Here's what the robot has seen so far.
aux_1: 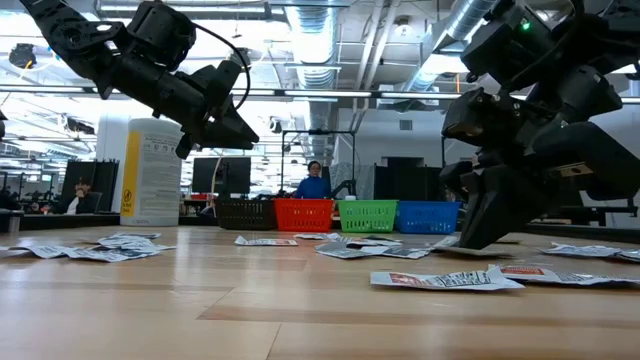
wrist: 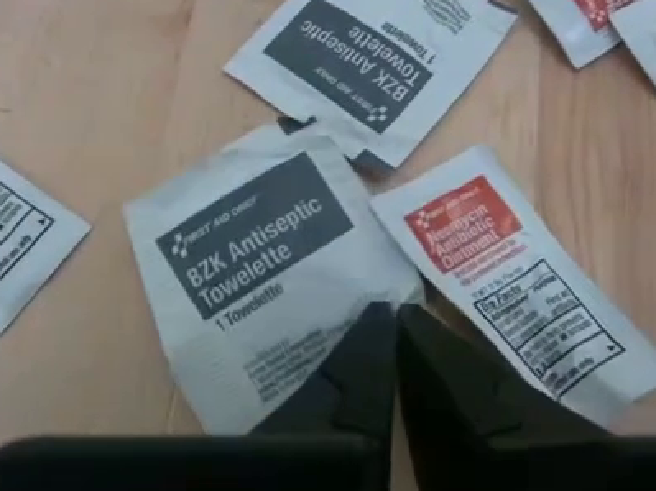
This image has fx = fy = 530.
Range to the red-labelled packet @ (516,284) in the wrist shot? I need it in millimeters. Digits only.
91
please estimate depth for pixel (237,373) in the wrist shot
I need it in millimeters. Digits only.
94
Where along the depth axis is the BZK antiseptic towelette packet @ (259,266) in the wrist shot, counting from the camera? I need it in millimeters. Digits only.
98
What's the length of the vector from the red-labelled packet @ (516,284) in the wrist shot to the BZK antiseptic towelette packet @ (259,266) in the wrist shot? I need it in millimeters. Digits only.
46
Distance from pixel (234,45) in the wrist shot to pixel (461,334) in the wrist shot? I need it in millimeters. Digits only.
72
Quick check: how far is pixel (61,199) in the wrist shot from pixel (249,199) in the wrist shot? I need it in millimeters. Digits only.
36
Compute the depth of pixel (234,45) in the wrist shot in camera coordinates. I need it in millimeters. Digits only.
107
